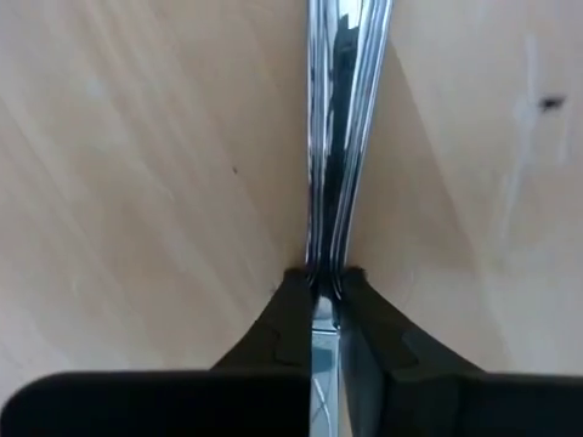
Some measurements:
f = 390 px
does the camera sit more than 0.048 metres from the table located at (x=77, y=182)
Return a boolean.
true
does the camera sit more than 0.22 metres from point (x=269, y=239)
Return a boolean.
false
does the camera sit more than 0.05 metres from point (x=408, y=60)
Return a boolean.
true
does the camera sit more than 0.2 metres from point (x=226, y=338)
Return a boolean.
false
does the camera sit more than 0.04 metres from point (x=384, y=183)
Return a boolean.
true
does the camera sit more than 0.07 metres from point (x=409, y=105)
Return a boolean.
true
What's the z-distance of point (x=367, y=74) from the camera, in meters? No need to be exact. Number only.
0.09
